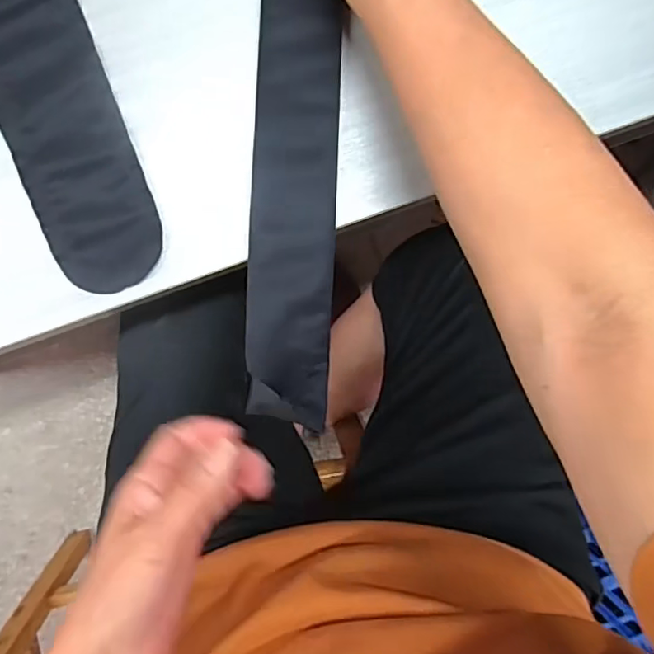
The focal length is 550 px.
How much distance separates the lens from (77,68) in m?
0.30

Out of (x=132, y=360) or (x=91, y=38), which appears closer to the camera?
(x=91, y=38)

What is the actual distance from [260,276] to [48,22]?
7.75 inches

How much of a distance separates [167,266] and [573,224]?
0.691ft

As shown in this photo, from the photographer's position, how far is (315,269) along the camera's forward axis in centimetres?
31.2

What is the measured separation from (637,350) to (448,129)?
0.381 ft

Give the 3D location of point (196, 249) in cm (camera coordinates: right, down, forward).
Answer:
(-7.8, -4.7, 31.5)

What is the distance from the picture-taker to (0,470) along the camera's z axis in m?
1.01

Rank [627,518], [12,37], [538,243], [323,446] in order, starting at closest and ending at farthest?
1. [627,518]
2. [538,243]
3. [12,37]
4. [323,446]

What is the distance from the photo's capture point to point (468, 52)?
0.25 m

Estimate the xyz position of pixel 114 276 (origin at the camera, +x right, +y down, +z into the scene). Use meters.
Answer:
(-0.126, -0.031, 0.310)

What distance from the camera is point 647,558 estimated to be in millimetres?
201

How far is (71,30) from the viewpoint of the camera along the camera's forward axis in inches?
11.57

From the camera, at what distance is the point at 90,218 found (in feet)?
0.99

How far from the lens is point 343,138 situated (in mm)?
321

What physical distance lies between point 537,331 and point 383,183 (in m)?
0.13

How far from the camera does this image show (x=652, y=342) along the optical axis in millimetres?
212

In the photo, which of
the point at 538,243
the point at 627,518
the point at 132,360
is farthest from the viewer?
the point at 132,360

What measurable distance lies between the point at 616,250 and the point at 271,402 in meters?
0.18

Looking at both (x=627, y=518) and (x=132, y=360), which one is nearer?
(x=627, y=518)

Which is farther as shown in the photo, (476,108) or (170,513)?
(170,513)

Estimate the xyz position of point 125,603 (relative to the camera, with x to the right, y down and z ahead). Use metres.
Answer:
(-0.103, 0.137, 0.282)

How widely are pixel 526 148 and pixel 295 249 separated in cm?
13.0
